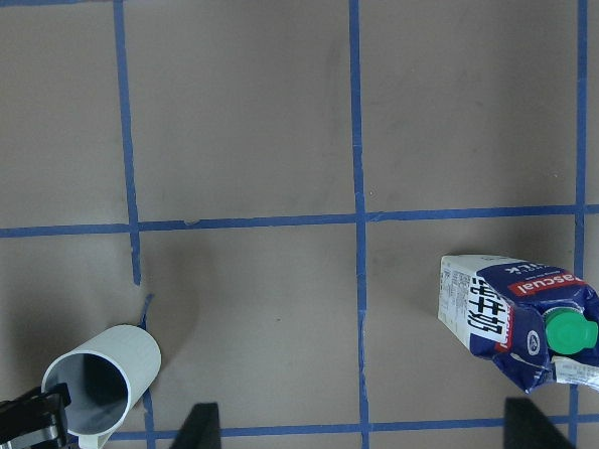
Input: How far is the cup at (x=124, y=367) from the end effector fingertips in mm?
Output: 343 millimeters, roughly.
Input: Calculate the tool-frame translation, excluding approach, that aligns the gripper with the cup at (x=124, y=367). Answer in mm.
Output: It's 199 millimeters to the left and 84 millimeters down.
